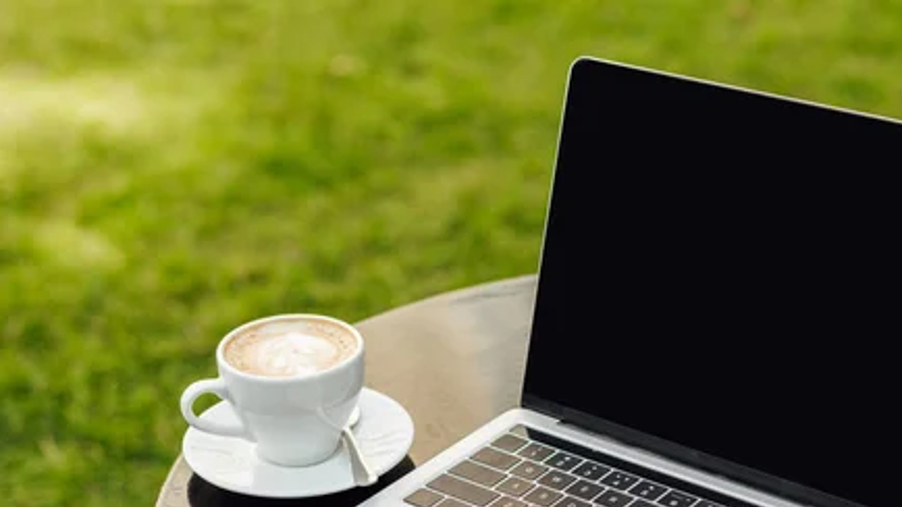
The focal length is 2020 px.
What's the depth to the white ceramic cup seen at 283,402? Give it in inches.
about 43.1 in
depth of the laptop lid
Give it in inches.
about 43.2 in
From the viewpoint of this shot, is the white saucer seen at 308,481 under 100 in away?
yes
